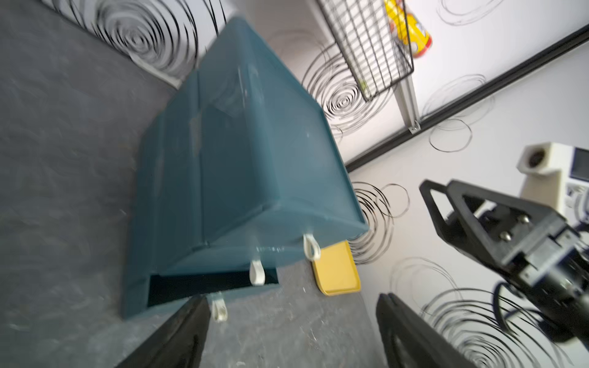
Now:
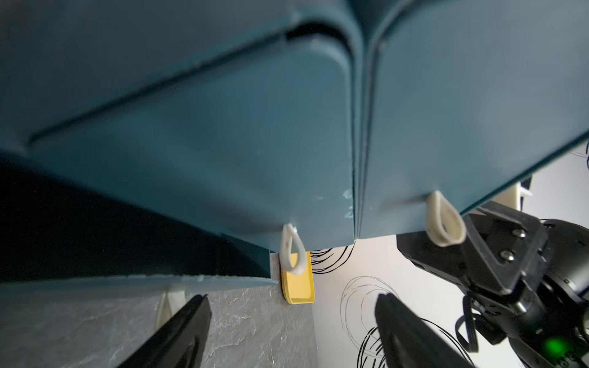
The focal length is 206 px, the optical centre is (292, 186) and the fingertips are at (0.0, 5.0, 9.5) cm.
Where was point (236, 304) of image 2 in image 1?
[271, 301]
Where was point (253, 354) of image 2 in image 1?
[293, 333]
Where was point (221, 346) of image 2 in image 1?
[264, 328]
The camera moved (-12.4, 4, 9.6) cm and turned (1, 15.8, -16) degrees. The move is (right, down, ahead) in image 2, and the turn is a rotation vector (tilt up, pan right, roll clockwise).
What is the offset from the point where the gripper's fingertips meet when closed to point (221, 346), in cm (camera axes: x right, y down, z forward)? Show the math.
In image 1: (264, 328)
Lens distortion: small, but non-square pixels can throw off triangulation
Depth by eye ≈ 20.8 cm
Right of the camera ≈ -7.2 cm
Down from the camera ≈ 15.2 cm
From the fingertips = (right, down, depth) − fingertips = (-7.2, 15.2, 20.8) − (0.0, 5.0, 9.5) = (-7.2, 10.2, 11.3) cm
Would closing now pinch that exact spot? no
